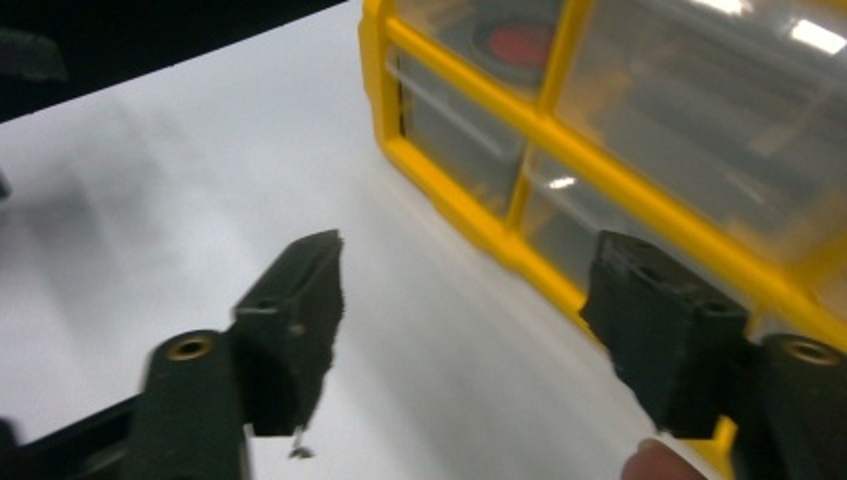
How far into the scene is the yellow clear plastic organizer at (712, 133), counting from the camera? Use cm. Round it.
15 centimetres
